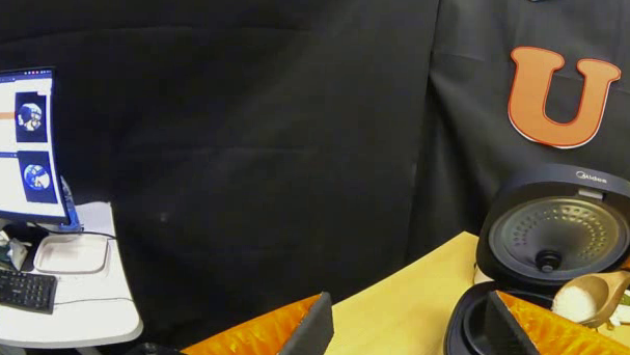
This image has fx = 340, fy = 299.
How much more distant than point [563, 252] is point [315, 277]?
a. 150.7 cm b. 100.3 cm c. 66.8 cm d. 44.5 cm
c. 66.8 cm
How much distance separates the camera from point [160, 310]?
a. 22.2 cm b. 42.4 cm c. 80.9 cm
c. 80.9 cm
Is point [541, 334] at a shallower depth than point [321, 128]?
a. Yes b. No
a. Yes
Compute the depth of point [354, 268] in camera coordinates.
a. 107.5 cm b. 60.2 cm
a. 107.5 cm
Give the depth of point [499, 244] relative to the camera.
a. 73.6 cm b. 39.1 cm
b. 39.1 cm
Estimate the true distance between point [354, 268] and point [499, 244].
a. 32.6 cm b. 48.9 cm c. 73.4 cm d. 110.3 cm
c. 73.4 cm
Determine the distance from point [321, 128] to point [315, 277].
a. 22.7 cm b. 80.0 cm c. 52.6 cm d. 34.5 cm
c. 52.6 cm
